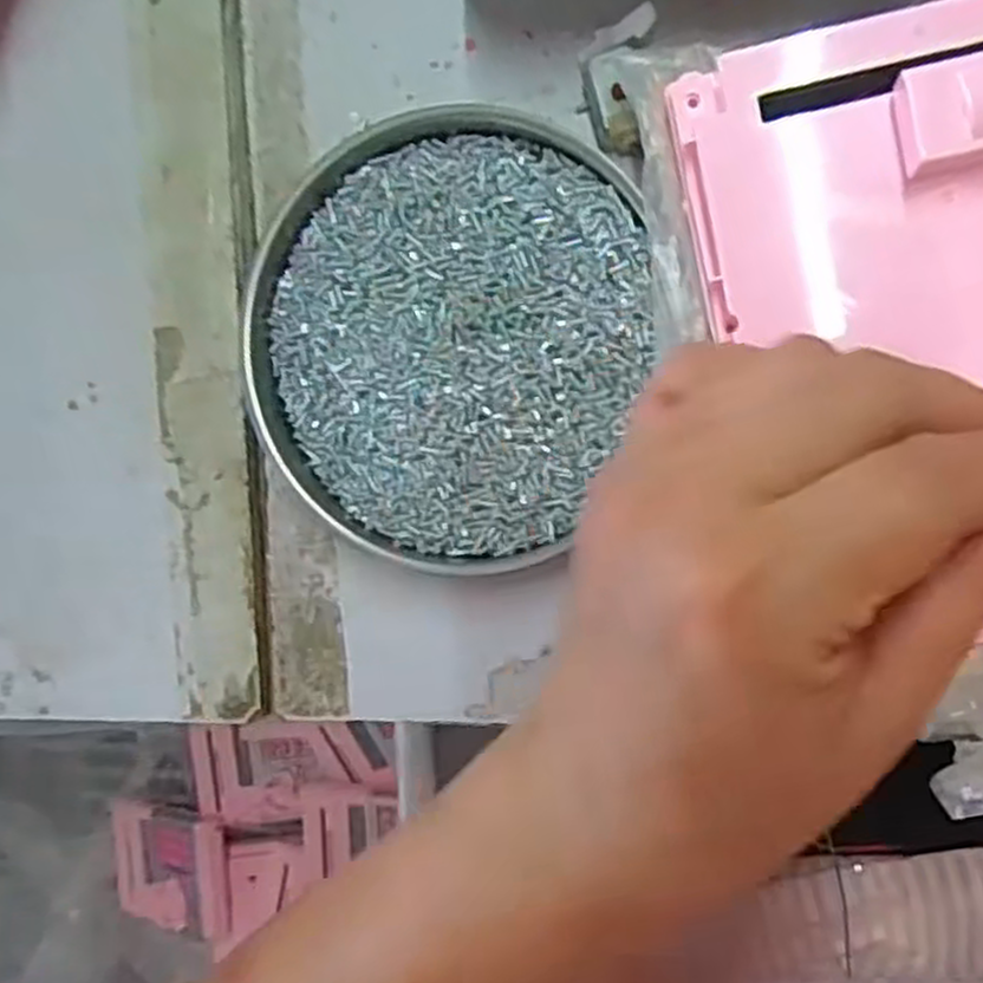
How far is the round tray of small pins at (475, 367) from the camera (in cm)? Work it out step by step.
Opposite edges: (449, 104), (449, 576)
Actual size ~ 14.6 cm
Apparent size = 576 - 104 = 472 px
Focal length ~ 950 px
Depth = focal length * actual size / apparent size = 950 * 14.6 / 472 = 29.4 cm
